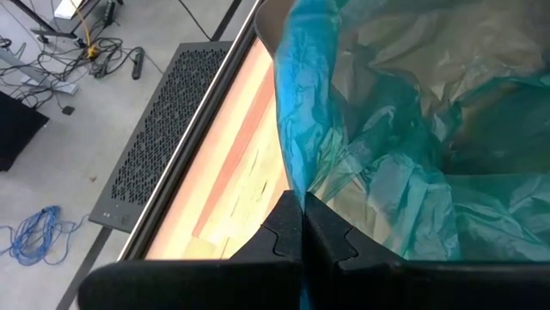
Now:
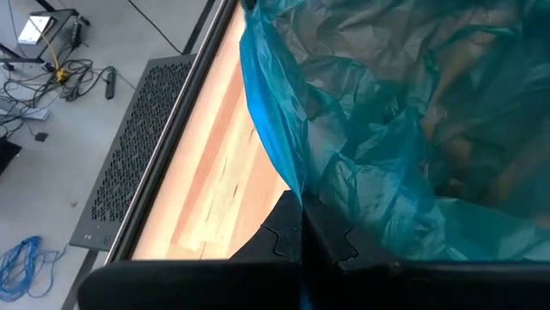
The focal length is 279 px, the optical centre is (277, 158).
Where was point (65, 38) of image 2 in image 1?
[99, 15]
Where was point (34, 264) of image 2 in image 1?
[52, 233]
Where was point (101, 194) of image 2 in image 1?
[123, 173]
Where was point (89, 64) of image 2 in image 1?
[119, 43]
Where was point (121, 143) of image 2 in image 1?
[146, 125]
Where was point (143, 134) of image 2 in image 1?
[169, 118]
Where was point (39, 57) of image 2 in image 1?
[73, 32]
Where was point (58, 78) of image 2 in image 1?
[89, 55]
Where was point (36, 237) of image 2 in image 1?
[55, 207]
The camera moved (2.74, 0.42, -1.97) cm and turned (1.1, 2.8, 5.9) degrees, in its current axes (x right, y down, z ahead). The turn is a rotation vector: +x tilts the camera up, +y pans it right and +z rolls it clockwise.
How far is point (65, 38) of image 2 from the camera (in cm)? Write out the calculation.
Match in image 1: (99, 15)
Lens distortion: small
Corrected for the turn = (99, 15) rotated by (-1.1, -2.8, -5.9) degrees = (67, 37)
Shift in x = 67 - 65 = 2 px, too small to triangulate
Depth by eye ≈ 256.0 cm
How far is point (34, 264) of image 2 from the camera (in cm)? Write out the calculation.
Match in image 1: (52, 233)
Lens distortion: small
Corrected for the turn = (52, 233) rotated by (-1.1, -2.8, -5.9) degrees = (37, 267)
Shift in x = 37 - 34 = 3 px, too small to triangulate
Depth by eye ≈ 151.5 cm
